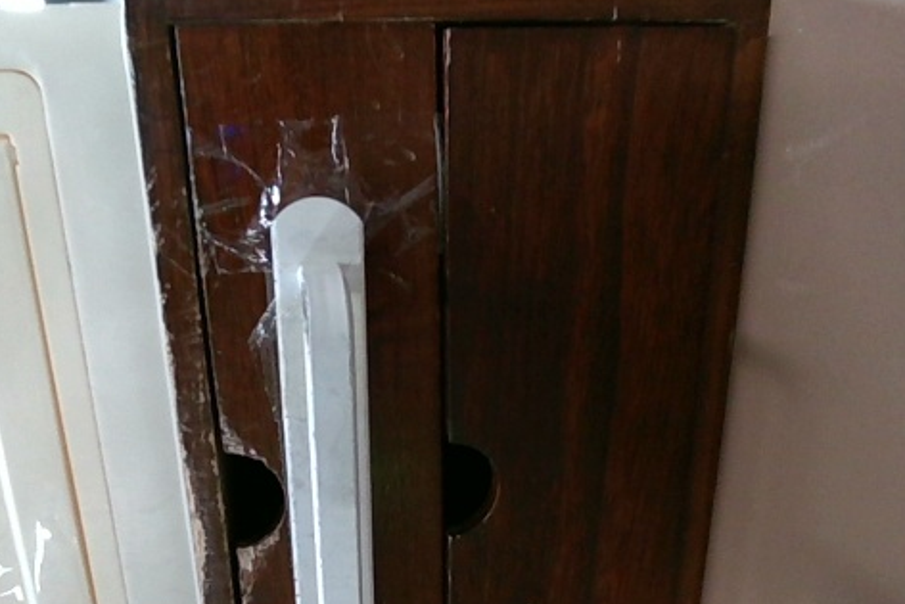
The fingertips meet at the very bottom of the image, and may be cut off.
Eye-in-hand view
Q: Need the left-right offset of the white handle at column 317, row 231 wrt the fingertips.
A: left: 0.012 m
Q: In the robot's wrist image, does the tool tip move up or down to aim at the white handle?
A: up
